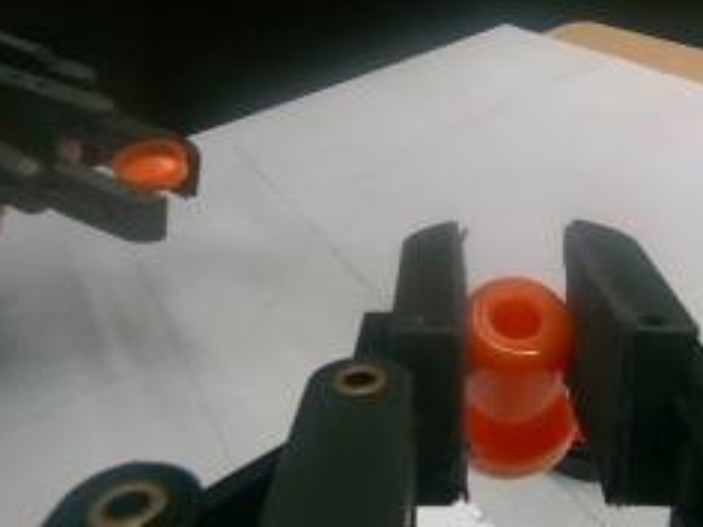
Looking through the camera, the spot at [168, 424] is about 11 inches away.
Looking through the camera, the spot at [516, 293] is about 4 inches away.
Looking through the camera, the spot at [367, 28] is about 30 inches away.
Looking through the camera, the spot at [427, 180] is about 16 inches away.
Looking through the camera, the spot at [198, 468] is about 10 inches away.
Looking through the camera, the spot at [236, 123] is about 21 inches away.
